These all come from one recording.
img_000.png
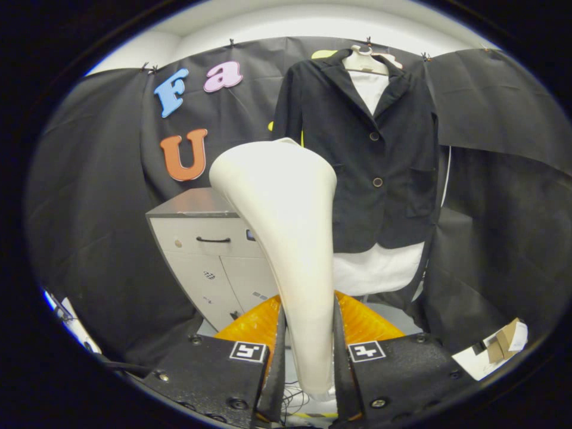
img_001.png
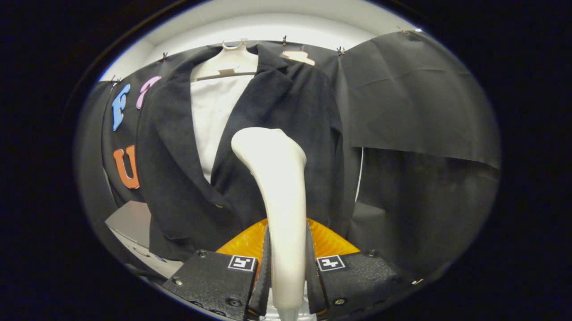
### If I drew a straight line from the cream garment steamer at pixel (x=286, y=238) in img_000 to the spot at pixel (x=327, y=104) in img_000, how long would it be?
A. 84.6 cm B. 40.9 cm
B

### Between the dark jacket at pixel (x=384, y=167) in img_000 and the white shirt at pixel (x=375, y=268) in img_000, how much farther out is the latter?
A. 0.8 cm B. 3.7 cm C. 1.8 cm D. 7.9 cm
D

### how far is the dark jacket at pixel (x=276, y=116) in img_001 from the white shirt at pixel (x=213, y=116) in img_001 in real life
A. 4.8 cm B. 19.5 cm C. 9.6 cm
C

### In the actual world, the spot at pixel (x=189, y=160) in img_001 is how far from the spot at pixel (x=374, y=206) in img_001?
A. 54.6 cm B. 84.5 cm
B

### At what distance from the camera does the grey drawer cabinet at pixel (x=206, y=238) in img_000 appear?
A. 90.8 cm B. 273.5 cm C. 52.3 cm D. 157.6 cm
C

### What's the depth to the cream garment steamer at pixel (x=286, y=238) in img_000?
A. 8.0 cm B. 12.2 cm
B

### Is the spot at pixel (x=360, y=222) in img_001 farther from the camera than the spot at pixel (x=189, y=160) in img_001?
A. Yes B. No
A

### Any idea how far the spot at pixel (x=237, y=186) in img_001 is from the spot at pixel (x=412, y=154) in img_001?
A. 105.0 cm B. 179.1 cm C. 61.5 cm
C

